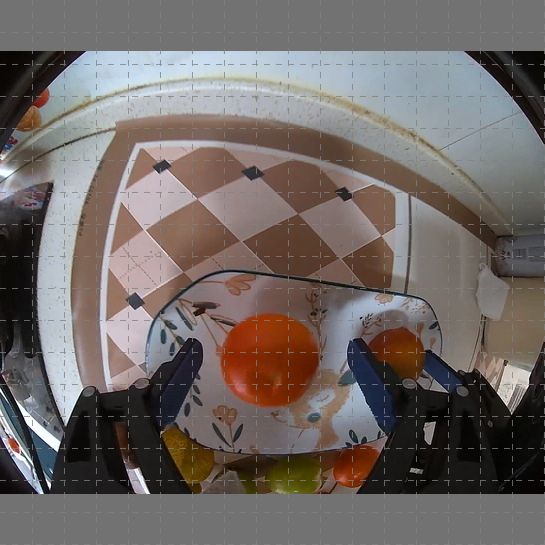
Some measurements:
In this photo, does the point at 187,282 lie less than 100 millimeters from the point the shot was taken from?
no
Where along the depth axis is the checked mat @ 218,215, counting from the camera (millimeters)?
approximately 155 millimeters
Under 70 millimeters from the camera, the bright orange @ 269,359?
no
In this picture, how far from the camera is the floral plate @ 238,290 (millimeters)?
approximately 141 millimeters
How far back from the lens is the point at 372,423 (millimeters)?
approximately 169 millimeters
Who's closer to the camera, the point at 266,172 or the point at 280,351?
the point at 280,351
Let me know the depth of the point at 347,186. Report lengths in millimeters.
approximately 169 millimeters
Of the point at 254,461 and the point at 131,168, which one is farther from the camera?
the point at 254,461
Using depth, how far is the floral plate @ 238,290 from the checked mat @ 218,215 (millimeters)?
approximately 63 millimeters
